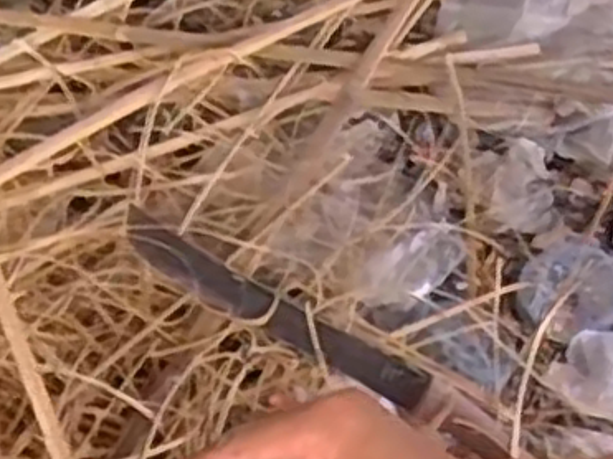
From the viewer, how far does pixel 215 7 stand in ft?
3.441

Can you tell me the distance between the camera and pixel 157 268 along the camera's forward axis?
0.879 m

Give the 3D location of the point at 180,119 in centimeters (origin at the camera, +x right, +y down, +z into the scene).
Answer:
(-11.3, -10.1, 98.6)

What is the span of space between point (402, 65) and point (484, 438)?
14.78 inches

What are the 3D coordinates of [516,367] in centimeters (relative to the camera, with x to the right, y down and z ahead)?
(17.5, 11.4, 84.9)

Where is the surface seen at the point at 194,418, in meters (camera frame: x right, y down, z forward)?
(-0.085, 0.148, 0.827)

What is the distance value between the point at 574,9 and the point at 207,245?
0.427m

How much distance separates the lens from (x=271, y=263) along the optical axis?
0.889 metres

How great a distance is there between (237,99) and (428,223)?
22.7 cm

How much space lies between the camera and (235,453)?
0.454 m

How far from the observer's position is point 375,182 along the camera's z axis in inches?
36.94

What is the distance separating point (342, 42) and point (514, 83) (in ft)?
0.582

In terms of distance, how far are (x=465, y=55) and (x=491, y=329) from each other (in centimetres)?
28.0

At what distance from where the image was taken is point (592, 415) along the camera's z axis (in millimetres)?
833

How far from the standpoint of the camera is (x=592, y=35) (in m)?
0.987

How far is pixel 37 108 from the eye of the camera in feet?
3.368

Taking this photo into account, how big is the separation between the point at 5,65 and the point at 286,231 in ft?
1.086

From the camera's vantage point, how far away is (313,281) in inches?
34.51
